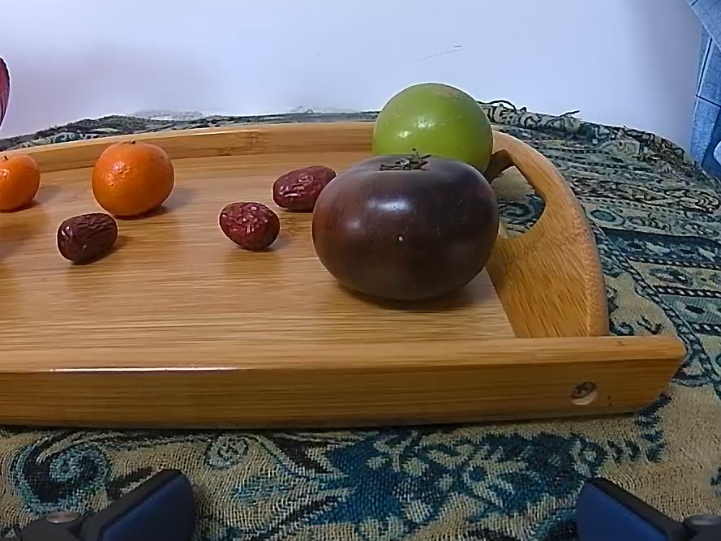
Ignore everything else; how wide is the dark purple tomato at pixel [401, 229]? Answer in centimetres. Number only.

6.3

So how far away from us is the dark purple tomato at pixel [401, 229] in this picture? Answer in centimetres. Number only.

18.9

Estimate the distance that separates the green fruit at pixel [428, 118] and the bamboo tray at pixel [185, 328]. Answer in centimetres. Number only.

14.4

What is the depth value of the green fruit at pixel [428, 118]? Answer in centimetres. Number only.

26.2

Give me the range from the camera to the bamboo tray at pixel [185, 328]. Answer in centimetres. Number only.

20.0

